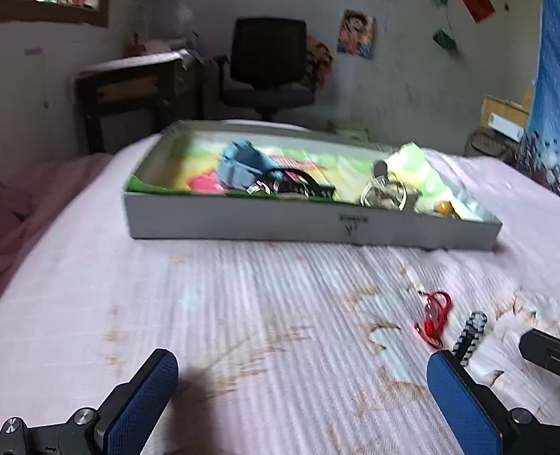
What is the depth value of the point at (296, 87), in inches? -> approx. 73 inches
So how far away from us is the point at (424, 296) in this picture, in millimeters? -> approx. 198 millimeters
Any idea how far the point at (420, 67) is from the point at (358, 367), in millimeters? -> approx. 2555 millimeters
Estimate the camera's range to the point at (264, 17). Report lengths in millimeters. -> approx. 1577 millimeters
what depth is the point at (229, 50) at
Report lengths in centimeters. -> approx. 177 centimeters
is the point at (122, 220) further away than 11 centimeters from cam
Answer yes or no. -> yes
